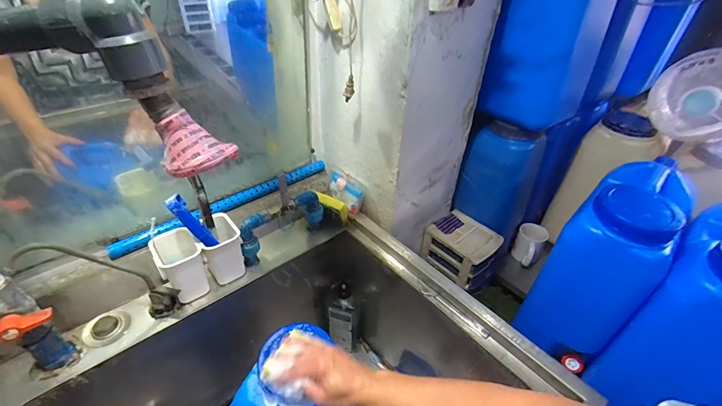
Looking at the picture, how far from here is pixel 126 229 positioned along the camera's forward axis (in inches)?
26.56

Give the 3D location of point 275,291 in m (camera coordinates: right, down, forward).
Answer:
(-0.281, 0.291, 1.141)

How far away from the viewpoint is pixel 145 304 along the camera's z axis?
0.656m

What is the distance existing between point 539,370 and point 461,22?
611mm

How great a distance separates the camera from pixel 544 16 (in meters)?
0.659

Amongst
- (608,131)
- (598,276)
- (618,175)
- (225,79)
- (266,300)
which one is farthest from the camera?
(225,79)

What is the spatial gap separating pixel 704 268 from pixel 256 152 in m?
0.819

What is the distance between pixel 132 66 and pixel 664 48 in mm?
1204

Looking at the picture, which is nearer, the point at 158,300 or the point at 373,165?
the point at 158,300

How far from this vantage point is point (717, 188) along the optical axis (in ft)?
2.598

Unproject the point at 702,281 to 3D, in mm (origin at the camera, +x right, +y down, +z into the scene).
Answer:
(515, 118, 525)

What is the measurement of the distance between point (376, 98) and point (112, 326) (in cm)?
63.7

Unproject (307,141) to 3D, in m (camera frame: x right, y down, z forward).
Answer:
(-0.133, -0.153, 0.863)

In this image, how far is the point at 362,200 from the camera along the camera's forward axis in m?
0.820

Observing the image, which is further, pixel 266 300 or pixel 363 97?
pixel 266 300

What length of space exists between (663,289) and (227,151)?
710 mm

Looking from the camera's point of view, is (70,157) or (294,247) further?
(70,157)

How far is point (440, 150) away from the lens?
790 millimetres

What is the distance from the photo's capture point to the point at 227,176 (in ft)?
2.498

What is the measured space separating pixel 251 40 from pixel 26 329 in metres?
1.293

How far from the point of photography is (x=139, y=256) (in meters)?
0.668

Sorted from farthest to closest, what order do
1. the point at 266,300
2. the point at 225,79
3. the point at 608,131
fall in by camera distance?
the point at 225,79, the point at 266,300, the point at 608,131

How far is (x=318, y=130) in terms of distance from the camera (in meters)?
0.877
